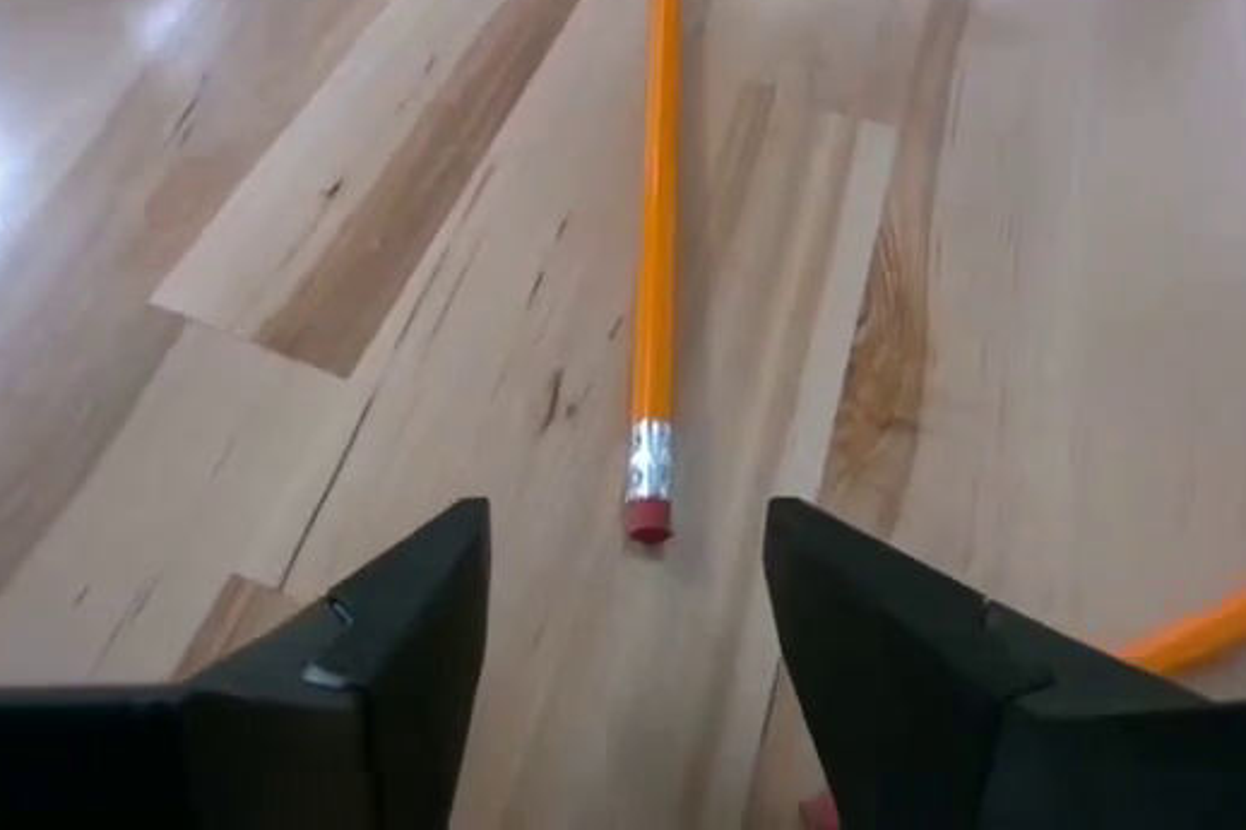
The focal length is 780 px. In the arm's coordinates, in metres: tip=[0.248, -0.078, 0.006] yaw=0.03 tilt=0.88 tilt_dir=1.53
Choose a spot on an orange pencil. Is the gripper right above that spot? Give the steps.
Orange pencil: at (650, 460)
Where the gripper would land: (629, 577)
Offset right in the picture ~ 0.004 m
Offset up in the picture ~ 0.019 m
Picture right, in the arm's axes = (cos(yaw), sin(yaw)) = (cos(0.03), sin(0.03)) = (1.000, 0.030)
Picture up, in the arm's axes = (-sin(yaw), cos(yaw)) = (-0.030, 1.000)
Move = offset right * picture right + offset up * picture up = 0.004 * (1.000, 0.030) + 0.019 * (-0.030, 1.000) = (0.003, 0.019) m
Goal = tip + move = (0.248, -0.078) + (0.003, 0.019) = (0.251, -0.059) m
Length of the move = sqrt(0.003**2 + 0.019**2) = 0.019 m
Lined up (within 0.02 m)? 0.019 < 0.02, so yes
